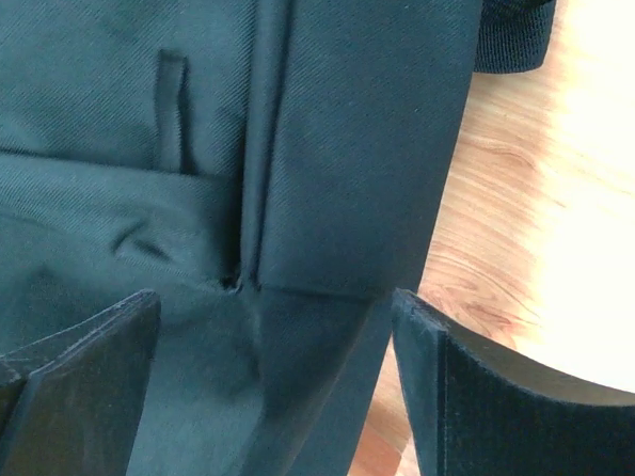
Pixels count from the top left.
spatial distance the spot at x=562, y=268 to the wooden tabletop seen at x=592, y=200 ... 36 mm.
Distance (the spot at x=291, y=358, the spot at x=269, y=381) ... 11 mm.
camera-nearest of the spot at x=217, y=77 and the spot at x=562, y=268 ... The spot at x=217, y=77.
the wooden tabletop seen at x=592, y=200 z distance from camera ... 224 mm.
